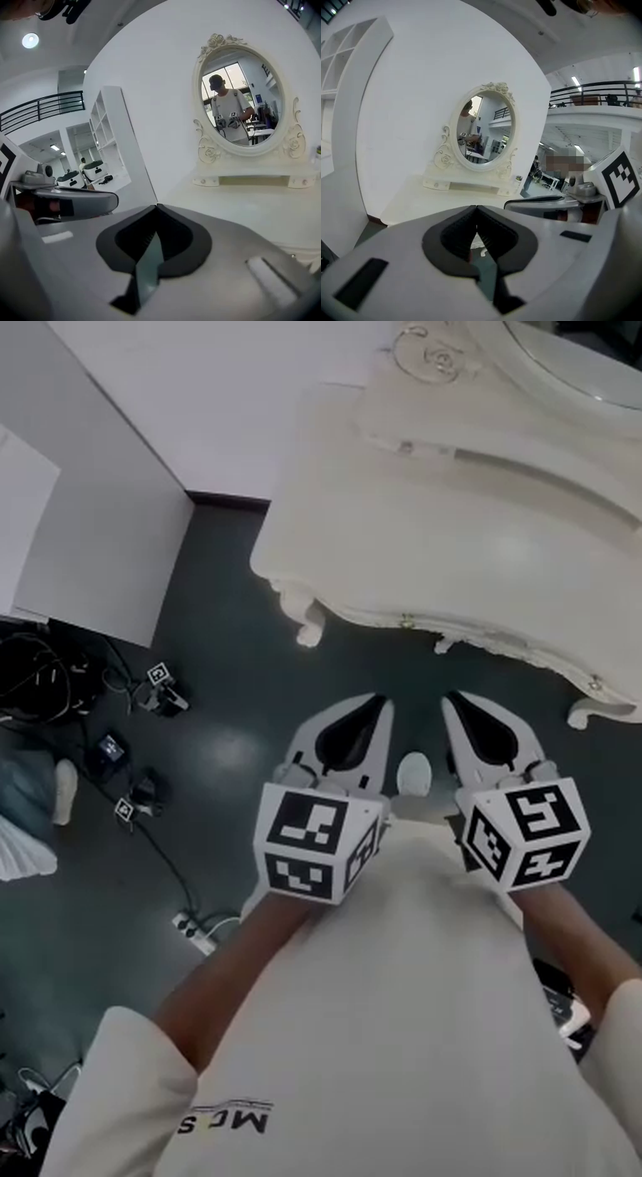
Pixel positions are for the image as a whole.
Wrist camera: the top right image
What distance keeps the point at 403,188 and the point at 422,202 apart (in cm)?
16.1

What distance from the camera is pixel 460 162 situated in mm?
675

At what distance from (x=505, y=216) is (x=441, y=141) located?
628 mm

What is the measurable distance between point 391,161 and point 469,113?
677 millimetres

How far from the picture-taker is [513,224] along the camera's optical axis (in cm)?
6.6

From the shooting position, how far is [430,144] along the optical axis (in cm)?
59.6

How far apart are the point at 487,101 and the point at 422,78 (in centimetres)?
50.6

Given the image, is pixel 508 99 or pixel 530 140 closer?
pixel 508 99

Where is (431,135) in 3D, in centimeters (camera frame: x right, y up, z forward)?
(-33.8, 17.0, 58.5)

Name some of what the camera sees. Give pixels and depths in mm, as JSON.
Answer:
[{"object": "table", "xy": [457, 195], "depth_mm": 588}]

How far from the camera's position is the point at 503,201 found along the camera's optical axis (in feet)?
2.241

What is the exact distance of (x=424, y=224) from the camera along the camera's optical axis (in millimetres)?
60

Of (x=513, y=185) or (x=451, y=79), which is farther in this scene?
(x=513, y=185)

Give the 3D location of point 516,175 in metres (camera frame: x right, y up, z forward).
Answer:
(0.342, -0.142, 0.882)

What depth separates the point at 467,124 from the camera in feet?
2.138

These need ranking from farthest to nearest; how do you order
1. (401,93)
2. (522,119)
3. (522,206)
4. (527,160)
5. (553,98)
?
(553,98)
(527,160)
(522,119)
(401,93)
(522,206)

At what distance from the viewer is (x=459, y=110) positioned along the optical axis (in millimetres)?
575

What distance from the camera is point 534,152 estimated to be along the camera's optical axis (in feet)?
2.971
